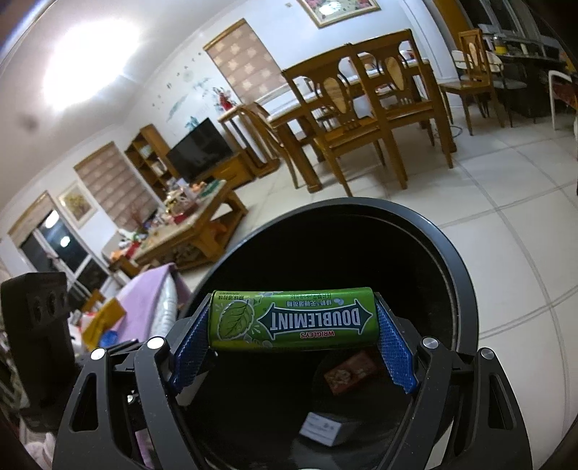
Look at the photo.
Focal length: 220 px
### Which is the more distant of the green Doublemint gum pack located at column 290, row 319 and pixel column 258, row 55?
pixel column 258, row 55

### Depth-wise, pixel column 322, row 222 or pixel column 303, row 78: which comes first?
pixel column 322, row 222

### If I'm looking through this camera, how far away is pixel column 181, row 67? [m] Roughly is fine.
2.7m

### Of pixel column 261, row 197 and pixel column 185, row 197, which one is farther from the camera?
pixel column 261, row 197

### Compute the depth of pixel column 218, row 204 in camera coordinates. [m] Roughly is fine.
2.1m

